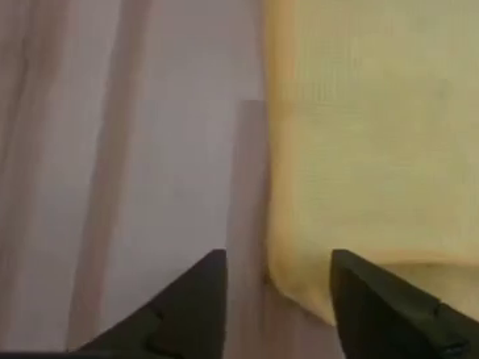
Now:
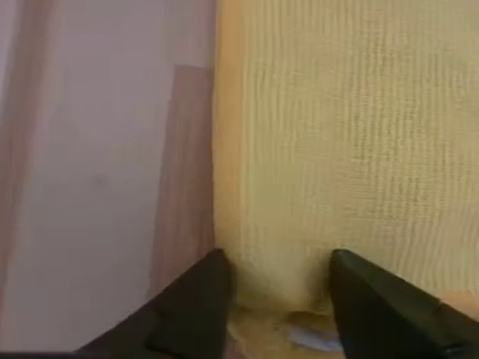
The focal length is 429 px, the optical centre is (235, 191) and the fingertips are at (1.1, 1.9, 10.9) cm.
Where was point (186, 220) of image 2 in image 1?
[253, 221]
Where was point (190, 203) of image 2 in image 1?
[257, 204]
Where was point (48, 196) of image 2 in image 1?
[139, 205]
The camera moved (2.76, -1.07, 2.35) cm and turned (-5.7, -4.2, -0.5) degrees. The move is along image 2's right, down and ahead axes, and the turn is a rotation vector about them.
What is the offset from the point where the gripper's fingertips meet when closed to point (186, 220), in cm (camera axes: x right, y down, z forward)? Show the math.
Match in image 1: (253, 221)
Lens distortion: small
With the camera's turn undone = (253, 221) rotated by (5.7, 4.2, 0.5) degrees = (285, 179)
Disparity in x = 285 - 186 = 99 px
Pixels from centre = 285 - 235 = 50 px
Depth = (focal length * move right - pixels from centre * move ahead) / disparity = (429 * 2.76 - 50 * 2.35) / 99 = (1184.04 - 117.5) / 99 = 1066.54 / 99 = 10.8 cm
Right of the camera = (x - centre x) * depth / focal length = (186 - 235) * 10.8 / 429 = -1.2 cm
Down from the camera = (y - centre y) * depth / focal length = (220 - 191) * 10.8 / 429 = 0.7 cm
Offset = (right, down, depth) - fingertips = (-1.2, 0.7, 10.8) - (1.1, 1.9, 10.9) = (-2.3, -1.2, -0.1) cm
Is that point where the fingertips would close? maybe
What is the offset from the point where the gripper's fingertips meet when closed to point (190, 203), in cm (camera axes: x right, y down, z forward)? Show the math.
Match in image 1: (257, 204)
Lens distortion: small
With the camera's turn undone = (257, 204) rotated by (5.7, 4.2, 0.5) degrees = (289, 162)
Disparity in x = 289 - 190 = 99 px
Pixels from centre = 289 - 235 = 54 px
Depth = (focal length * move right - pixels from centre * move ahead) / disparity = (429 * 2.76 - 54 * 2.35) / 99 = (1184.04 - 126.9) / 99 = 1057.14 / 99 = 10.7 cm
Right of the camera = (x - centre x) * depth / focal length = (190 - 235) * 10.7 / 429 = -1.1 cm
Down from the camera = (y - centre y) * depth / focal length = (203 - 191) * 10.7 / 429 = 0.3 cm
Offset = (right, down, depth) - fingertips = (-1.1, 0.3, 10.7) - (1.1, 1.9, 10.9) = (-2.2, -1.6, -0.2) cm
Is that point where the fingertips would close? maybe
